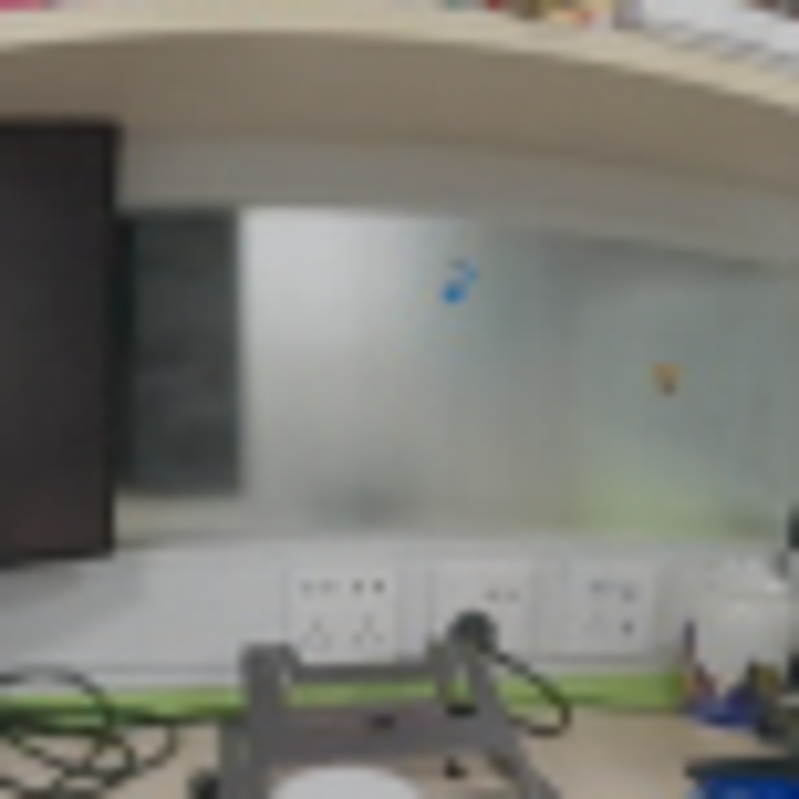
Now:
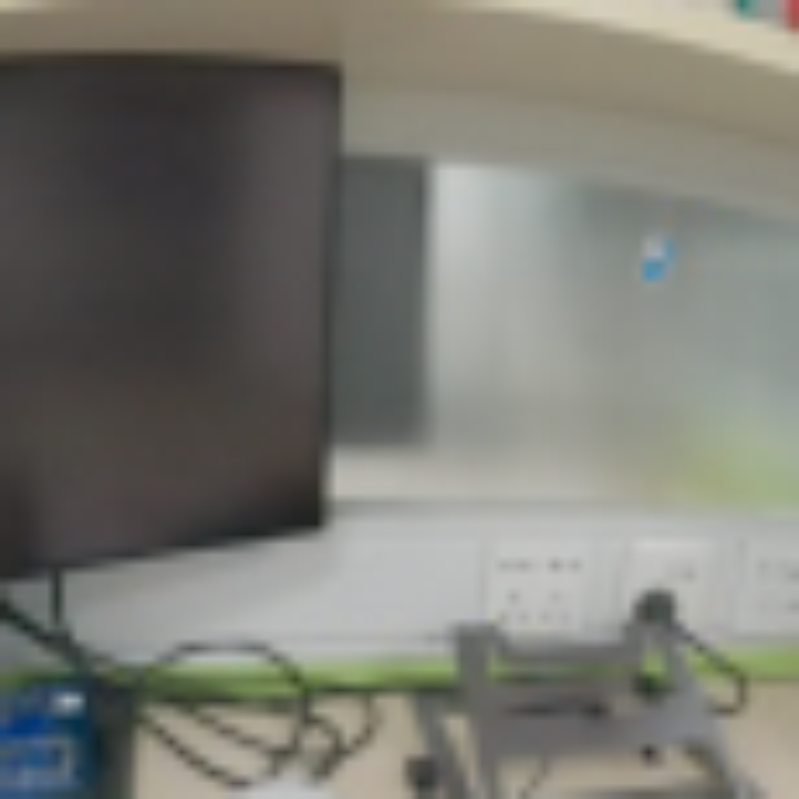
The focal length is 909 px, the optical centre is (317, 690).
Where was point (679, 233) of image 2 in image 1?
[479, 257]
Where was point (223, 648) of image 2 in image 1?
[39, 679]
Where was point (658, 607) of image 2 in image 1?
[472, 627]
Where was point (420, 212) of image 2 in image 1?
[214, 255]
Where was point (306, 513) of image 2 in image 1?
[97, 539]
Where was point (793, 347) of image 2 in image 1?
[612, 364]
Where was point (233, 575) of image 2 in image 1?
[45, 605]
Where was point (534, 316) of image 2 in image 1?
[330, 347]
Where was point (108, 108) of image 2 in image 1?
out of view
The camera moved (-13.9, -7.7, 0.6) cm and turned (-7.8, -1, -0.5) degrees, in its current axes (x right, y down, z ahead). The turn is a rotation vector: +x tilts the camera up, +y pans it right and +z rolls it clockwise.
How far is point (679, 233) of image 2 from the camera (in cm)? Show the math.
Match in image 1: (479, 257)
Lens distortion: too large to triangulate
Estimated depth ~ 60.4 cm
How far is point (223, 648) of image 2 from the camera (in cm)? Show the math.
Match in image 1: (39, 679)
Lens distortion: too large to triangulate
Estimated depth ~ 69.7 cm
